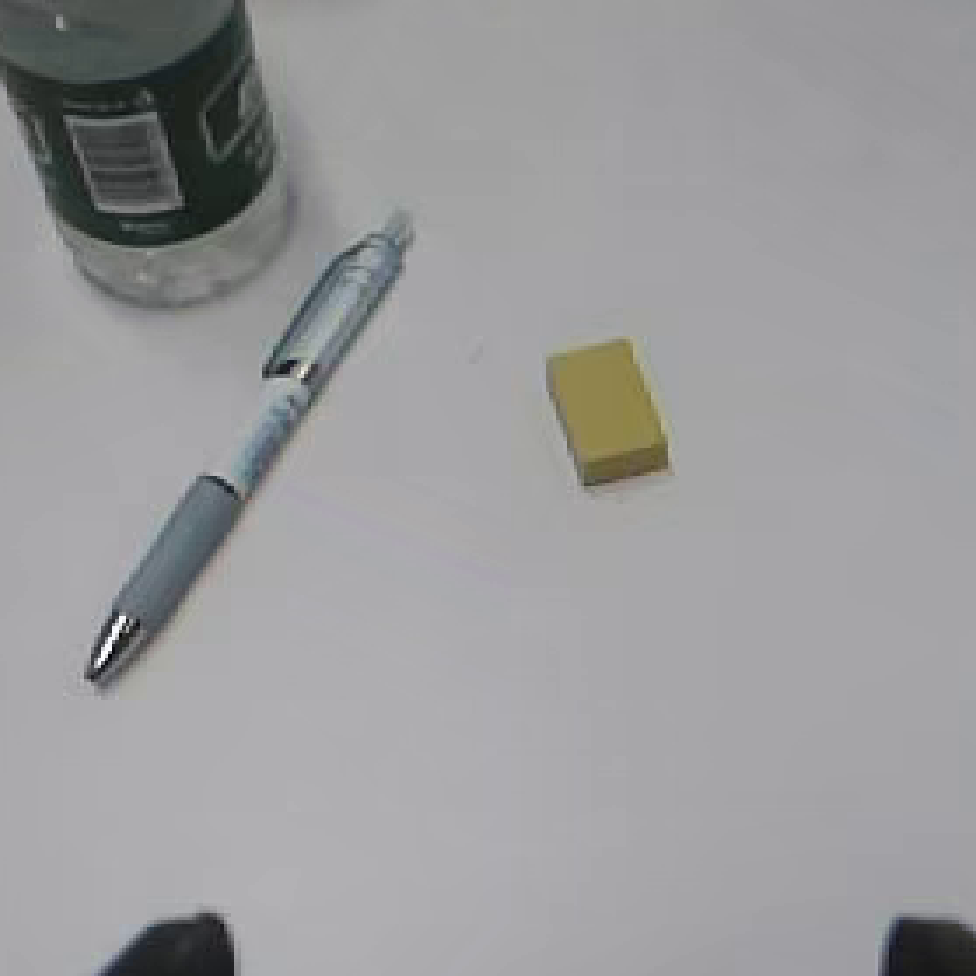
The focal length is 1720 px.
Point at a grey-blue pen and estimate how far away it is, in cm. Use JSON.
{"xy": [358, 278], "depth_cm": 43.6}
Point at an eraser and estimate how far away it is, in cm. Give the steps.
Pixel: (599, 397)
Opposite edges: (586, 349), (629, 478)
Apparent size = √((629 - 586)² + (478 - 349)²) = 136 px
Real size ≈ 3.4 cm
Depth = focal length · real size / apparent size = 1720 · 3.4 / 136 = 43.0 cm
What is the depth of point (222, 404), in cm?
42.3
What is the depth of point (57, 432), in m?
0.420
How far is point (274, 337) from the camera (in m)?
0.432
